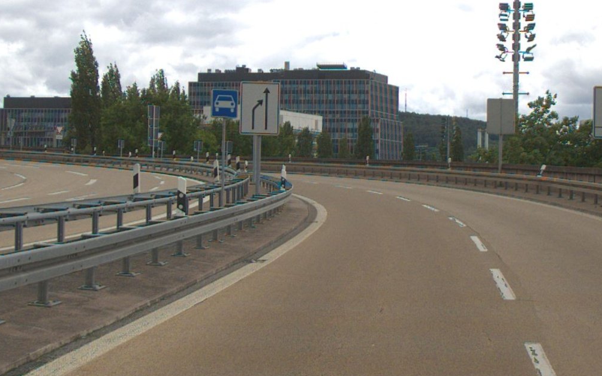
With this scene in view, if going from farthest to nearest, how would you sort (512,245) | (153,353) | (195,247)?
(512,245), (195,247), (153,353)

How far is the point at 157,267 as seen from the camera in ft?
46.0

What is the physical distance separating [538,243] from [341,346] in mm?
11437

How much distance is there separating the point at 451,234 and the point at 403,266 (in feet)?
20.8

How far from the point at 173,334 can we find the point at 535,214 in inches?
800

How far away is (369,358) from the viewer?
323 inches

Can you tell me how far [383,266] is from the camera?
15373 mm

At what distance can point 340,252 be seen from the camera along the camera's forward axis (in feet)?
58.2

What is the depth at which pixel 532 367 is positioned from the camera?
7861mm

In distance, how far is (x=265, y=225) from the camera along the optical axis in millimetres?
23362

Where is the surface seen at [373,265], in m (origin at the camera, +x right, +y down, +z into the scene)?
(1.15, 1.18, 15.44)

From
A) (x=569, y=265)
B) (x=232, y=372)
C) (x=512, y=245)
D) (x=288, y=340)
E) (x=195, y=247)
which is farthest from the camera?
(x=512, y=245)

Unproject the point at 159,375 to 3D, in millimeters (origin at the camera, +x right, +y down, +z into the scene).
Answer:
(-1082, 1359, 7435)

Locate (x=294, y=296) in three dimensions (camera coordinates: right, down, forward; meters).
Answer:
(-0.07, 1.27, 11.88)

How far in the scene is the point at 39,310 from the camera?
32.7ft

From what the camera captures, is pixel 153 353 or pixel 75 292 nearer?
pixel 153 353

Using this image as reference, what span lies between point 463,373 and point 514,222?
17.5m

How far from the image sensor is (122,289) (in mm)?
11775

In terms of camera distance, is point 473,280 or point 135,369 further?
point 473,280

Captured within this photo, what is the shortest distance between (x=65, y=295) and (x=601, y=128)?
23389 mm

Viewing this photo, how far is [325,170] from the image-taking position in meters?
64.6

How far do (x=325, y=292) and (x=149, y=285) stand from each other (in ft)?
7.30

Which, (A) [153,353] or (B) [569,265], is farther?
(B) [569,265]
